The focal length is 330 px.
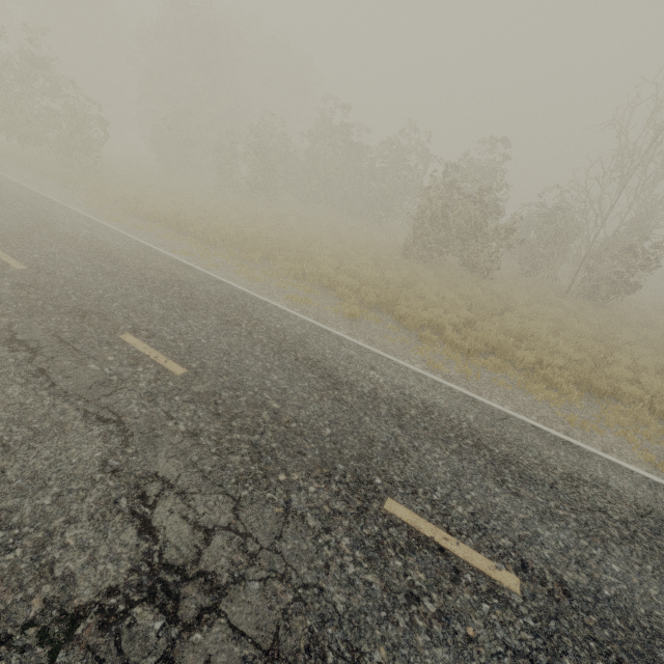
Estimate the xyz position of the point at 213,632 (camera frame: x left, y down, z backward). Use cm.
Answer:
(93, 234, -259)

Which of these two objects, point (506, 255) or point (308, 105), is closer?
point (506, 255)

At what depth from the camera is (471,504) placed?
4168 millimetres

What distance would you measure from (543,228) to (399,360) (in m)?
17.0

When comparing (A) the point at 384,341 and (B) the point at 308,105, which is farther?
(B) the point at 308,105

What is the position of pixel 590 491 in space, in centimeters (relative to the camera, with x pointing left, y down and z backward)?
(-384, 236, -492)

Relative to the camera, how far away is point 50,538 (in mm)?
2906

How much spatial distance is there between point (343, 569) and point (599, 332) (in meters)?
14.2

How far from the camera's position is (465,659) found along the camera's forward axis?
2.76 meters

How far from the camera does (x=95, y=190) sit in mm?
14680

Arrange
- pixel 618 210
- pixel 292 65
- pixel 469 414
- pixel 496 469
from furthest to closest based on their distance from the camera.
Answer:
1. pixel 618 210
2. pixel 292 65
3. pixel 469 414
4. pixel 496 469

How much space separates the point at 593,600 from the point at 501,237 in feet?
48.4

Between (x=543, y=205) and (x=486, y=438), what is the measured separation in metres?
21.0

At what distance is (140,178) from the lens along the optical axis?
21078 millimetres

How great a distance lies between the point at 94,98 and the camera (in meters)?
34.8

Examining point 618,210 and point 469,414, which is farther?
point 618,210

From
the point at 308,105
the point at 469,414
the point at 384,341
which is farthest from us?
the point at 308,105

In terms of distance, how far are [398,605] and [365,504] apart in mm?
978

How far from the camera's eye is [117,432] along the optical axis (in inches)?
157

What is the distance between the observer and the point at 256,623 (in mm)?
2689

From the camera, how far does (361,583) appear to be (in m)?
3.10

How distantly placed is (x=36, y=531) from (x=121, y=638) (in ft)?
4.14

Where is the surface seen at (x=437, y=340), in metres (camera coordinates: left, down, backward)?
(-2.91, 0.24, -9.19)
